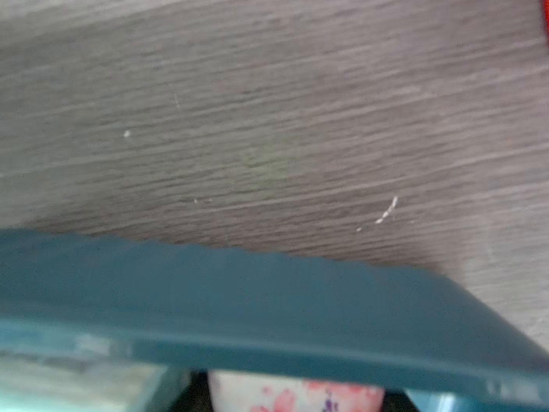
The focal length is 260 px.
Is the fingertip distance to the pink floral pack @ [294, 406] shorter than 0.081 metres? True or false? true
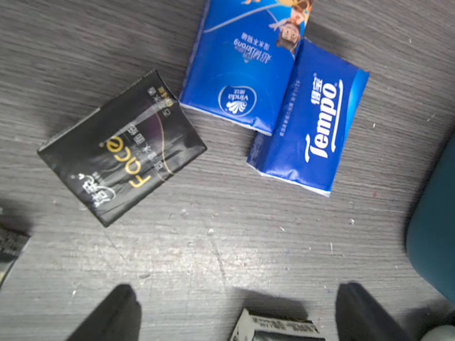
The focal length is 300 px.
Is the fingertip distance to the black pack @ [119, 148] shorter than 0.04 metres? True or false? false
